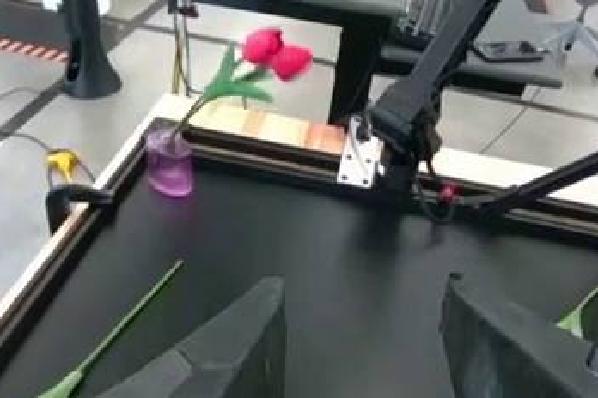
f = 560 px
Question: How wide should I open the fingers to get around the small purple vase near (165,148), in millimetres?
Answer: Just about 57 mm.

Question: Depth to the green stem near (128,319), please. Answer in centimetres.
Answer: About 59.2 cm from the camera.

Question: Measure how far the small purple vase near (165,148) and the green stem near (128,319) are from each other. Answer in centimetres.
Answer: 24.2 cm

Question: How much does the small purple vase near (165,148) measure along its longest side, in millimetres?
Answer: I'd guess 93 mm.

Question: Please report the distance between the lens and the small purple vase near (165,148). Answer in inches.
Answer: The camera is 28.8 in from the small purple vase near (165,148).

